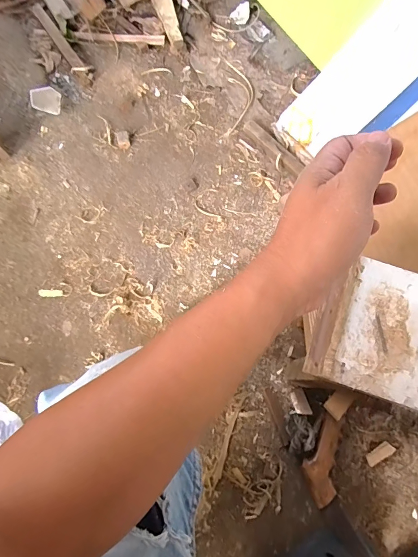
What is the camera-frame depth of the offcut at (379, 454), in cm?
67.2
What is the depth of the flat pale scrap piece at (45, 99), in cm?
93.0
